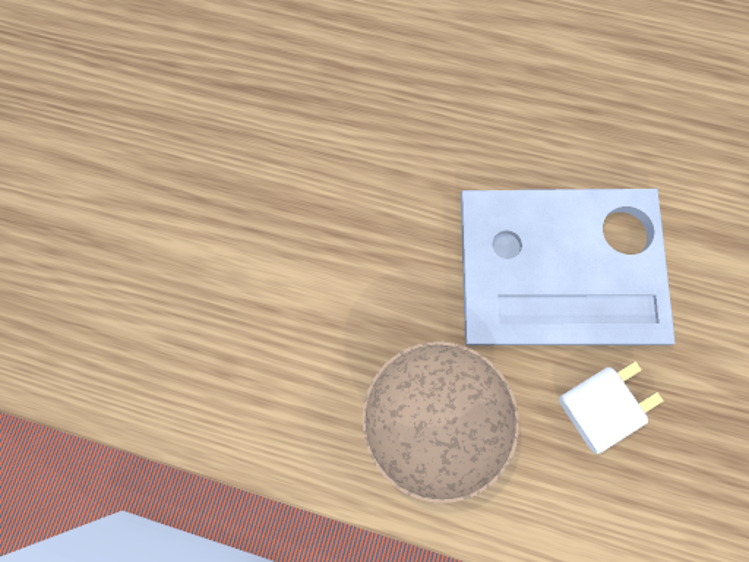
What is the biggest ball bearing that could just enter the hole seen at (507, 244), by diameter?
1.9 cm.
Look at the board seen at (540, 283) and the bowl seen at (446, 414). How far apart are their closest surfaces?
1.1 cm.
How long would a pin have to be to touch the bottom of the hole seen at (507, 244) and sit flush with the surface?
0.6 cm.
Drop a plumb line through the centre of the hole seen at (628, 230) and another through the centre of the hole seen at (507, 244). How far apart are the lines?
8.0 cm.
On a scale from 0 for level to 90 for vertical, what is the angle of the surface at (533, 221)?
0°.
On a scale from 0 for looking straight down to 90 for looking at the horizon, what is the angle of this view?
13°.
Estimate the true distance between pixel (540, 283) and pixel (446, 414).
10.4 cm.
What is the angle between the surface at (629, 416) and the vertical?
89°.
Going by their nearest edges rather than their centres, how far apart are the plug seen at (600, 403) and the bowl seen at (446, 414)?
3.5 cm.
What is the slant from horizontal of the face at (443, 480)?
45°.
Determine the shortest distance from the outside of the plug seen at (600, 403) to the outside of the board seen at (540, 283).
1.1 cm.
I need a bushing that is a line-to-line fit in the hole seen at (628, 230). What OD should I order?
3.3 cm.
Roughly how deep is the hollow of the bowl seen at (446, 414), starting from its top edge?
2.5 cm.
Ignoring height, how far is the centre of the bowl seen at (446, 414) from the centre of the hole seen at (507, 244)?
12.2 cm.
